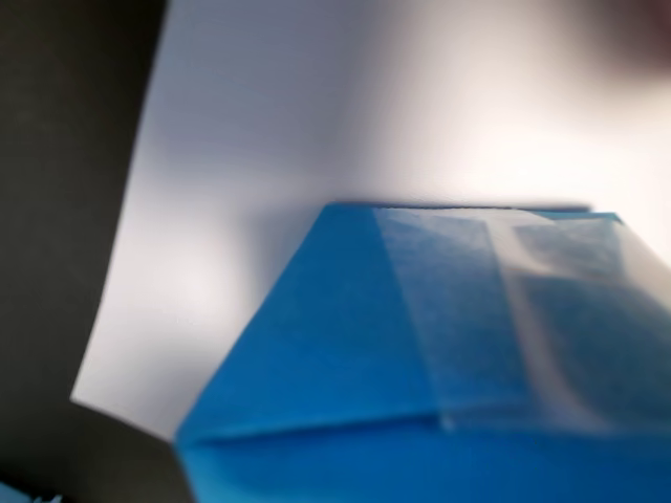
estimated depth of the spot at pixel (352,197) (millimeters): 96
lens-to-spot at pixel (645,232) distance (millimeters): 99
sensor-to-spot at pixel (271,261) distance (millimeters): 106
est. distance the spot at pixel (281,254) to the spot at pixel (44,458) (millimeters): 133
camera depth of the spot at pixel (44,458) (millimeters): 146
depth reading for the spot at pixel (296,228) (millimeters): 101
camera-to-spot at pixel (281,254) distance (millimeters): 105
